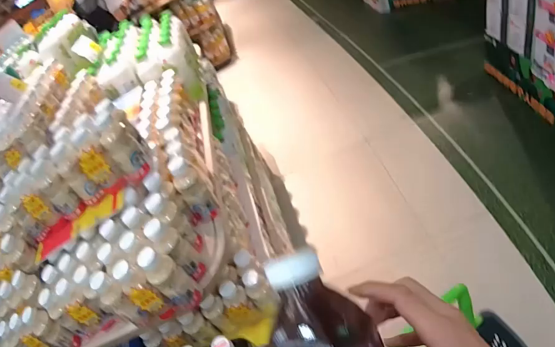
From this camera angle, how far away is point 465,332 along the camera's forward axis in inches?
9.76

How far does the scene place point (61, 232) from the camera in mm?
847

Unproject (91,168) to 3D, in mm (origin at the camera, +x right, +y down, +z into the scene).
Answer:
(-401, -29, 757)

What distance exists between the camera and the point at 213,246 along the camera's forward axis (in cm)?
84.5

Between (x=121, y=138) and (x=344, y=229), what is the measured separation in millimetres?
1476

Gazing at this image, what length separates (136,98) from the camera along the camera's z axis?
1.177m

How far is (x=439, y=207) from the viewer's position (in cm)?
198.8

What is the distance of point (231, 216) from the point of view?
3.509ft

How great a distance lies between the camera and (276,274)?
0.881 ft

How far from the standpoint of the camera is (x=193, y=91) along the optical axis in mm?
1341

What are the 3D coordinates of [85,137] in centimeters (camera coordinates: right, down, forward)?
(-40.9, -9.4, 74.0)

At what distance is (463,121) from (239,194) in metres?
1.826

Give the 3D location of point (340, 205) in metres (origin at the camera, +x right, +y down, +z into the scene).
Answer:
(0.358, 0.180, 2.153)

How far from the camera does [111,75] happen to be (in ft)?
3.937
